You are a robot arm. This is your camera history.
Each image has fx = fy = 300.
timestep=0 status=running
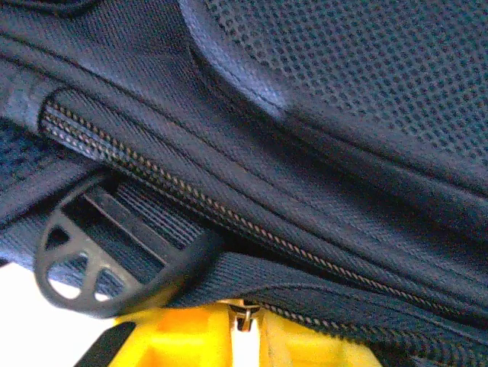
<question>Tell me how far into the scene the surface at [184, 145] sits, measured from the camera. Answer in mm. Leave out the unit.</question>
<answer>72</answer>
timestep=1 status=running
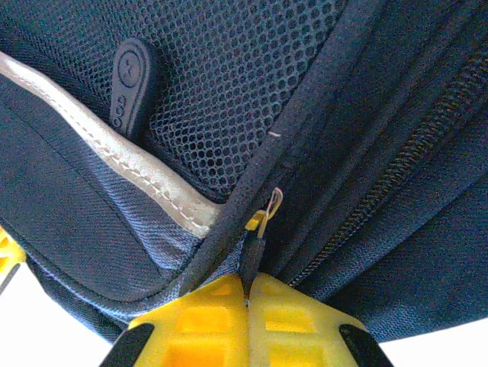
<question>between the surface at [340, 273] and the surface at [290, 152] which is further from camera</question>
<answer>surface at [340, 273]</answer>
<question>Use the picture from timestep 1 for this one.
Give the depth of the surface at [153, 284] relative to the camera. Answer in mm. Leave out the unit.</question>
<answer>88</answer>
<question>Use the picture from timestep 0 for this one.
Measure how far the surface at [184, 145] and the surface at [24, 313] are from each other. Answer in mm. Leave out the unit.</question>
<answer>209</answer>
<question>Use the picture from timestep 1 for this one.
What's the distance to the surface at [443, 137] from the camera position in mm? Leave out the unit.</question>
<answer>84</answer>
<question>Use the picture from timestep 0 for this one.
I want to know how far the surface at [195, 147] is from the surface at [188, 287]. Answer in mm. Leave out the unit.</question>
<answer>32</answer>
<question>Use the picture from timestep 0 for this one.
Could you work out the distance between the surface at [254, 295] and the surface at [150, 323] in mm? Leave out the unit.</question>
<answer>23</answer>
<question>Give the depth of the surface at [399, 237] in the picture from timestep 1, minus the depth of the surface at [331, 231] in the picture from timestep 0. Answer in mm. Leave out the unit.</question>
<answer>20</answer>
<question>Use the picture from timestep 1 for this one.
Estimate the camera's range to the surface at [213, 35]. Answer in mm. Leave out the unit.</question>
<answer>74</answer>
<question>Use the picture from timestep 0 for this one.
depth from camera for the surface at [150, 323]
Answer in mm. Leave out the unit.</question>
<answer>64</answer>
